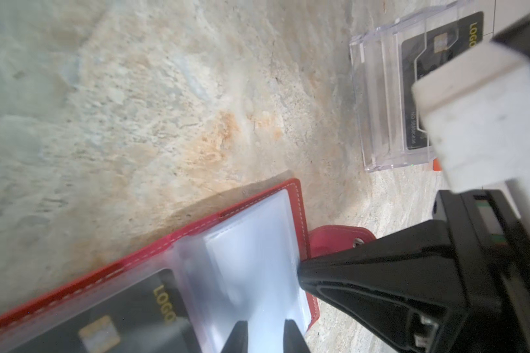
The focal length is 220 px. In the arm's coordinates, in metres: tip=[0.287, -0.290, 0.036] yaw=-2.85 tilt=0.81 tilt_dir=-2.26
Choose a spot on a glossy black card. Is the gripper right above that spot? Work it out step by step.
Glossy black card: pixel (123, 333)
Where the gripper would land: (234, 309)
Gap right in the picture: about -0.047 m
Gap up in the picture: about 0.007 m (as if seen from straight overhead; perspective puts the point's pixel below the landing spot)
Picture right, in the arm's axes = (cos(yaw), sin(yaw)) = (cos(-2.85), sin(-2.85)) = (-0.958, -0.287)
Picture up, in the arm's axes = (-sin(yaw), cos(yaw)) = (0.287, -0.958)
Move = gap right * picture right + gap up * picture up = -0.047 * (-0.958, -0.287) + 0.007 * (0.287, -0.958) = (0.047, 0.007) m
Target = tip + move = (0.287, -0.290) + (0.047, 0.007) = (0.334, -0.283) m
Length of the move = sqrt(0.047^2 + 0.007^2) = 0.048 m
Lined up (within 0.02 m)? 0.048 >= 0.02, so no
